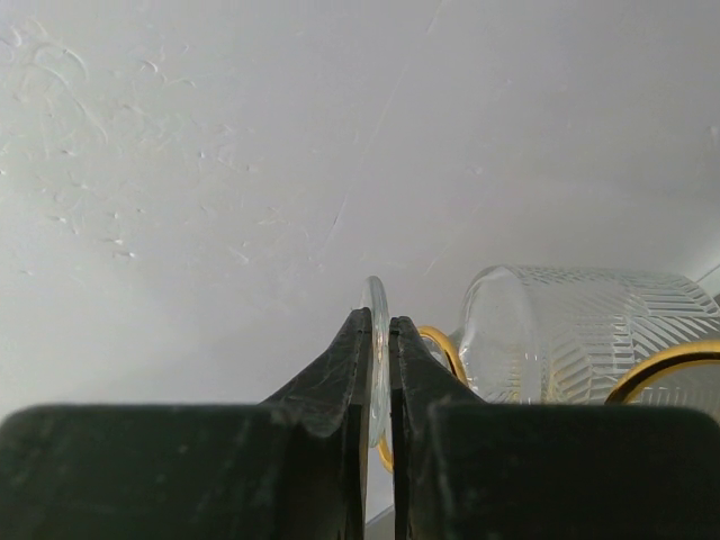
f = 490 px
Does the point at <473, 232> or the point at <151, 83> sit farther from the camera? I think the point at <473, 232>.
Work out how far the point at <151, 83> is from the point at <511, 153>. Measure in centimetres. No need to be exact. 22 cm
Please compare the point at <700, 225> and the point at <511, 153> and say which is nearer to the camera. I'd say the point at <511, 153>.
